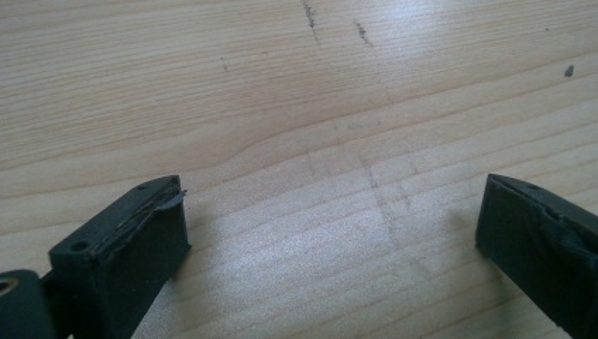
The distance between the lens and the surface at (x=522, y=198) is seven centimetres.
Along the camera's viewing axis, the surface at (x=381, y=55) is thirteen centimetres out.
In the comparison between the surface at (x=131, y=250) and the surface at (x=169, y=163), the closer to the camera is the surface at (x=131, y=250).
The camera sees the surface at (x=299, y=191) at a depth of eleven centimetres.
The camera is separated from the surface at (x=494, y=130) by twelve centimetres.
